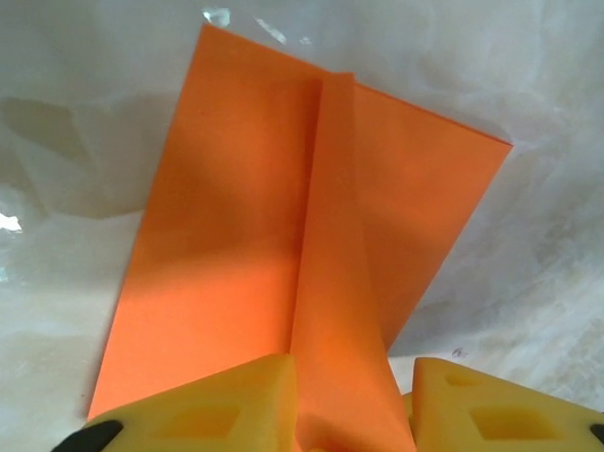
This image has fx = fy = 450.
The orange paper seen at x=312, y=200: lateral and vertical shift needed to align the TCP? Left by 1.0 cm; up by 3.1 cm
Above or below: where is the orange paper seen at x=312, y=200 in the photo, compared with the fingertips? Above
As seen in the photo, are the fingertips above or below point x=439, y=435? Above
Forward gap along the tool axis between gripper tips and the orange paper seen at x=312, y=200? 2.0 cm
